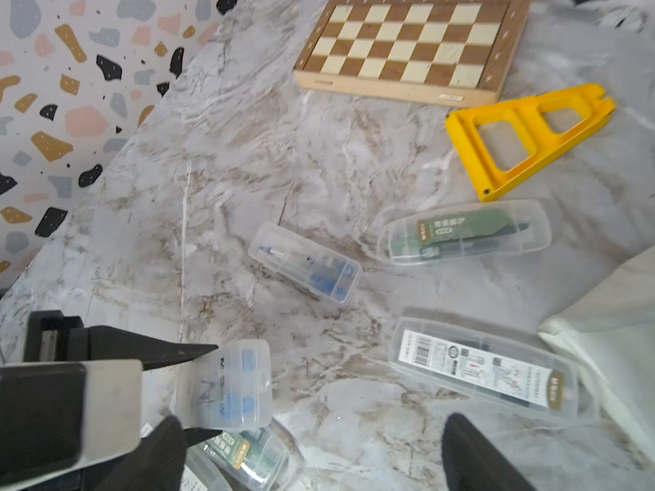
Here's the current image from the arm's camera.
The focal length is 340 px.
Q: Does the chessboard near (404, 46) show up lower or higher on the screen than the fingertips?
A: Higher.
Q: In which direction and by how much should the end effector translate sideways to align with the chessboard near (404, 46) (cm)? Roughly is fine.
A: Right: 10 cm.
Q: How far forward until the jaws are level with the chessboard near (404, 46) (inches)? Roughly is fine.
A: 14 in.
